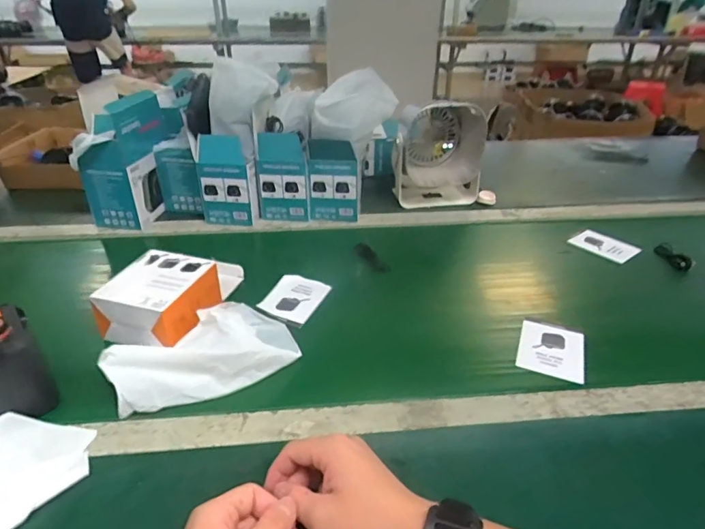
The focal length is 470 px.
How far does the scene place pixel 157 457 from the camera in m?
0.41

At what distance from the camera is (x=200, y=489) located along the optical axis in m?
0.39

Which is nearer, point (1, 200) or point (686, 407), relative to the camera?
point (686, 407)

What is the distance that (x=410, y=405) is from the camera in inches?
18.51

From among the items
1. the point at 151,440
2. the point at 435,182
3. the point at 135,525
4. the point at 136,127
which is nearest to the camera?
the point at 135,525

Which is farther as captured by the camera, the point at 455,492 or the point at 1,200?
the point at 1,200

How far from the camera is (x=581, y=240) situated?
83.9cm

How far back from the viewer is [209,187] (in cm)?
79.5

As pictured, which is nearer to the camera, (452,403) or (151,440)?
(151,440)

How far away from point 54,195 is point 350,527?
3.408 feet

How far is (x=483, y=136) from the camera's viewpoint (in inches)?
33.67

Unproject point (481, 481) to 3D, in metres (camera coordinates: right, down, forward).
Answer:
(0.108, 0.183, 0.393)

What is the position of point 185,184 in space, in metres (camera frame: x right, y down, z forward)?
(-0.303, -0.146, 0.849)

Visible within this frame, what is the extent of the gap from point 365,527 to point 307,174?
0.60 meters

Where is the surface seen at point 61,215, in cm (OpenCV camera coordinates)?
(-65.9, -11.2, 105.8)

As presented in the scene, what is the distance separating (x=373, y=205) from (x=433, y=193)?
13.1 centimetres

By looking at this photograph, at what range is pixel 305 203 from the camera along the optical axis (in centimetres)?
83.0

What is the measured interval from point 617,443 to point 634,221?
63.7cm

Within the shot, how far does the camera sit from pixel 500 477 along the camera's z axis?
39.3 centimetres

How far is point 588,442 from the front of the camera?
1.365 feet

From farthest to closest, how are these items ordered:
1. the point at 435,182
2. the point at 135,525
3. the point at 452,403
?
the point at 435,182, the point at 452,403, the point at 135,525

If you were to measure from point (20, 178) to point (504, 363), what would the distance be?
102.7 centimetres

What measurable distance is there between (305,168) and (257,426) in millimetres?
475
